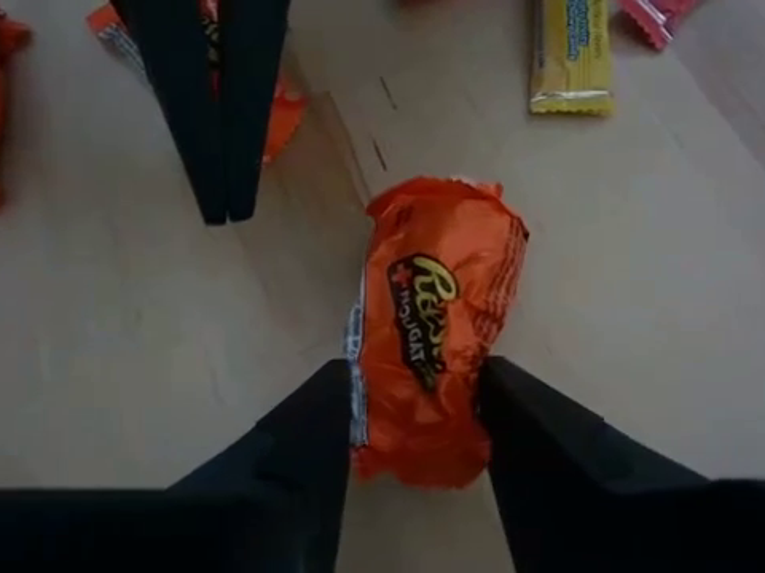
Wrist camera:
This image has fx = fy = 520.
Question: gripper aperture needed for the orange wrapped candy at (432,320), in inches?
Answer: 1.2 in.

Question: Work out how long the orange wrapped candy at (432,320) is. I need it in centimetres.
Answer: 6.8 cm.

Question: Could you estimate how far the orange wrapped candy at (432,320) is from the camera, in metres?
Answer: 0.105 m.

